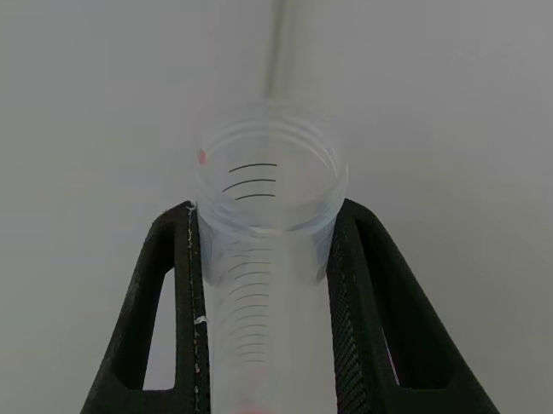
[request] Which of point (129, 250) and point (534, 68) is the camera farther from?
[reply] My answer is point (129, 250).
[request] Of the two, point (523, 355) and point (132, 14), which is closest to the camera?
[reply] Point (523, 355) is nearer the lens.
[request] Checking: how far is point (25, 58) from point (512, 330)?
[reply] About 27.5 centimeters.
[request] Can you estimate how far point (534, 68) is from point (152, 90)?
[reply] The distance is about 20.5 centimeters.
[request] I wonder if point (512, 330) is further away from the camera than point (152, 90).
[reply] no
[request] How far from the camera would you say point (25, 58) is?
[reply] Around 28.8 centimeters.
